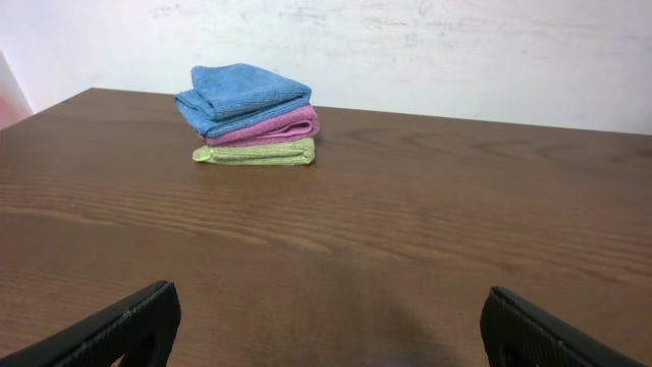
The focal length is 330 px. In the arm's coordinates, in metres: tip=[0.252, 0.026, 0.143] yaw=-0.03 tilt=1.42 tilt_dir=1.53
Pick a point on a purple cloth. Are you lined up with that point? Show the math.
Purple cloth: at (292, 126)
Where the gripper would land, going straight down: below the picture
Offset right in the picture ≈ -0.045 m
Offset up in the picture ≈ 0.356 m
Picture right, in the arm's axes = (cos(yaw), sin(yaw)) = (cos(-0.03), sin(-0.03)) = (1.000, -0.030)
Picture up, in the arm's axes = (-sin(yaw), cos(yaw)) = (0.030, 1.000)
Move = offset right × picture right + offset up × picture up = -0.045 × (1.000, -0.030) + 0.356 × (0.030, 1.000) = (-0.034, 0.357) m
New position = tip + move = (0.252, 0.026) + (-0.034, 0.357) = (0.218, 0.383) m
Length of the move = √((-0.034)² + 0.357²) = 0.359 m
Lined up (within 0.02 m)? 0.359 ≥ 0.02, so no
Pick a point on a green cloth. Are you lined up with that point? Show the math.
Green cloth: at (290, 153)
Where the gripper would land, going straight down: below the picture
Offset right in the picture ≈ -0.044 m
Offset up in the picture ≈ 0.318 m
Picture right, in the arm's axes = (cos(yaw), sin(yaw)) = (cos(-0.03), sin(-0.03)) = (1.000, -0.030)
Picture up, in the arm's axes = (-sin(yaw), cos(yaw)) = (0.030, 1.000)
Move = offset right × picture right + offset up × picture up = -0.044 × (1.000, -0.030) + 0.318 × (0.030, 1.000) = (-0.034, 0.319) m
New position = tip + move = (0.252, 0.026) + (-0.034, 0.319) = (0.218, 0.345) m
Length of the move = √((-0.034)² + 0.319²) = 0.321 m
Lined up (within 0.02 m)? 0.321 ≥ 0.02, so no
